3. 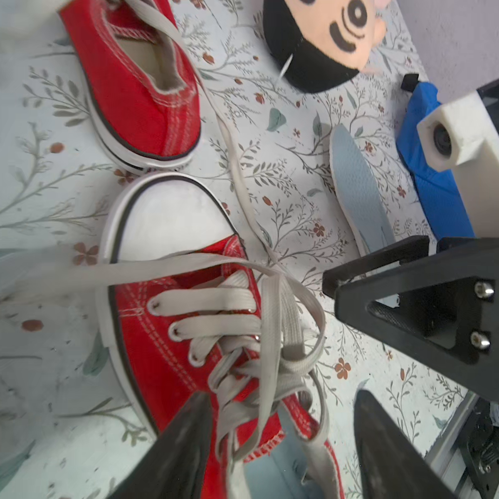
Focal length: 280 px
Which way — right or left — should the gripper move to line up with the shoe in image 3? left
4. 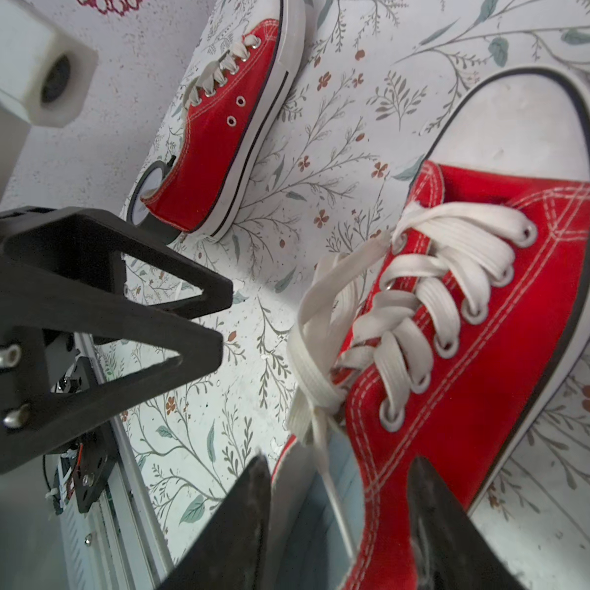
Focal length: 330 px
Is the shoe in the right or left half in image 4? right
